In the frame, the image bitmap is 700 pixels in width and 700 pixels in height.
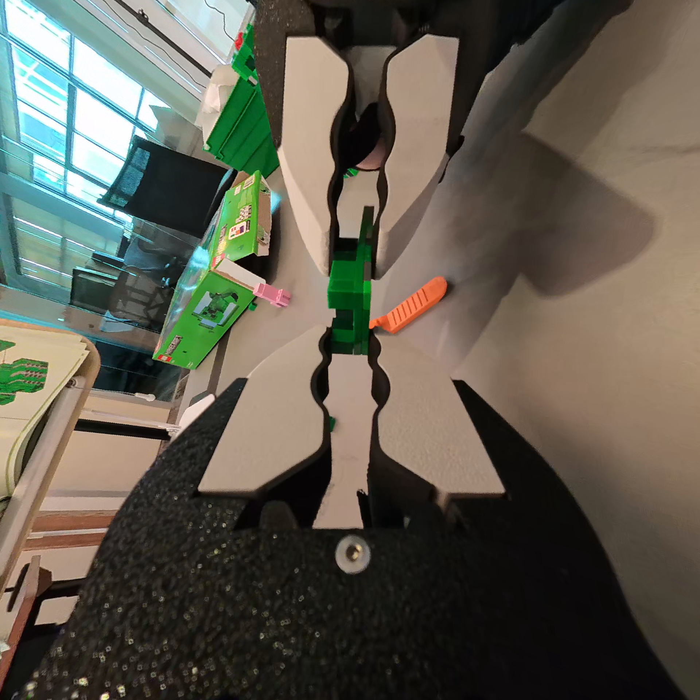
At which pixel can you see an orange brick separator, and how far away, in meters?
[411, 304], 0.202 meters

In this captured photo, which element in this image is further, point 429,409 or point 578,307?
point 578,307

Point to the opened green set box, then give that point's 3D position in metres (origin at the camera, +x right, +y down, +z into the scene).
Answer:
(212, 295), at (-0.208, -0.082, 0.443)

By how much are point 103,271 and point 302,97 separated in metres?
6.121

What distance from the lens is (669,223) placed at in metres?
0.118

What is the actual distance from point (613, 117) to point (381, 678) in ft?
0.756

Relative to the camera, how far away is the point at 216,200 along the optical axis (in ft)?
3.244

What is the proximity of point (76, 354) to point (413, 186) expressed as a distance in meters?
0.472

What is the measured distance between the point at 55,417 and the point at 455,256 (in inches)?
18.58

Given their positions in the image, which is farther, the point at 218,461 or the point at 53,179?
the point at 53,179

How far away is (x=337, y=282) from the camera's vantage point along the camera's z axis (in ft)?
0.373

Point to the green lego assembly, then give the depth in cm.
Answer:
(350, 299), 11.1 cm

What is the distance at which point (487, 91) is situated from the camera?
0.220 metres

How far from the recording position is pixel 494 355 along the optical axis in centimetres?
15.4

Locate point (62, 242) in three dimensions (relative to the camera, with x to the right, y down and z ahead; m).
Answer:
(-4.695, -1.748, 4.796)

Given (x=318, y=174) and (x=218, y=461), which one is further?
(x=318, y=174)

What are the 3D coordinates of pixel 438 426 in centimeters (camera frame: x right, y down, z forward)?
(2.4, 2.0, 7.8)

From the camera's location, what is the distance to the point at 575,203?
0.147m

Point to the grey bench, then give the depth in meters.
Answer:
[568, 341], 0.131 meters

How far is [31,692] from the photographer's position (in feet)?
0.127

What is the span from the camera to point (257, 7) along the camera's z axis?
117mm
